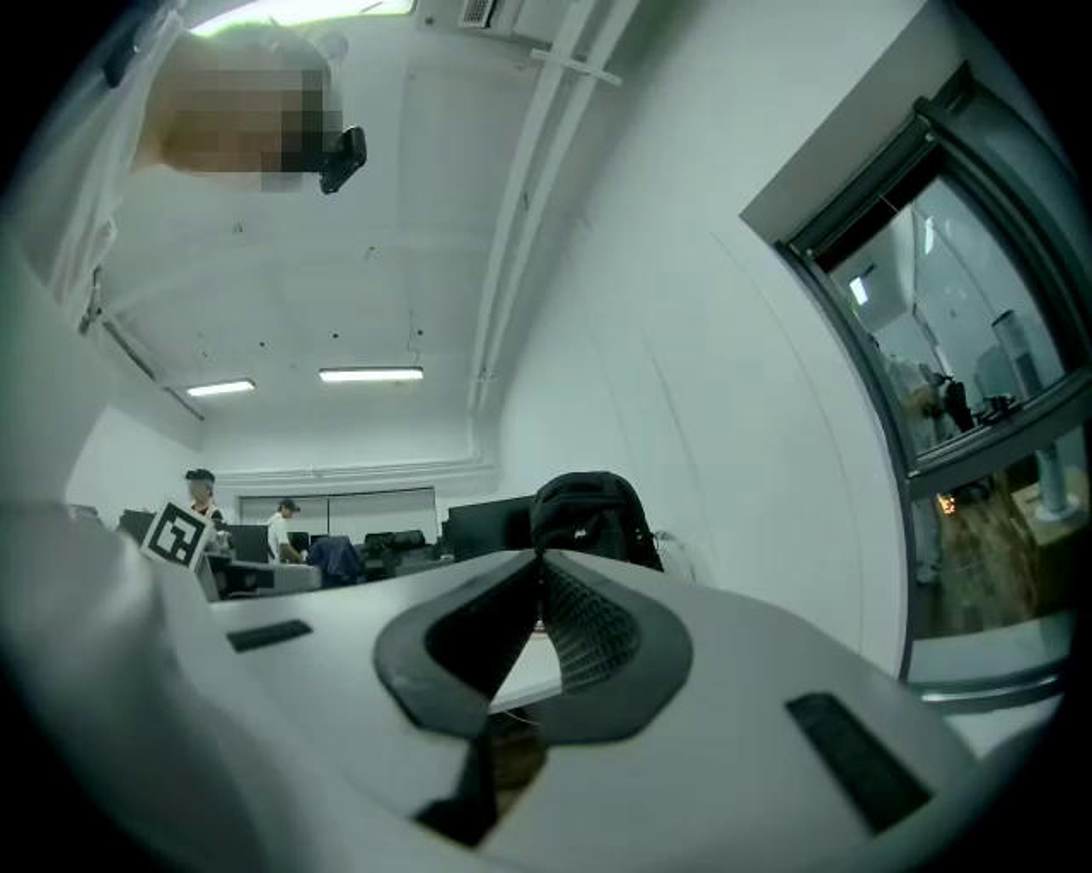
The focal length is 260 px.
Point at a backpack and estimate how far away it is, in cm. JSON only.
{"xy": [589, 514], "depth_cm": 61.6}
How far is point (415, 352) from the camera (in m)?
3.10
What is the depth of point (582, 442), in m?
1.55
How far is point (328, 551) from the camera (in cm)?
169.9
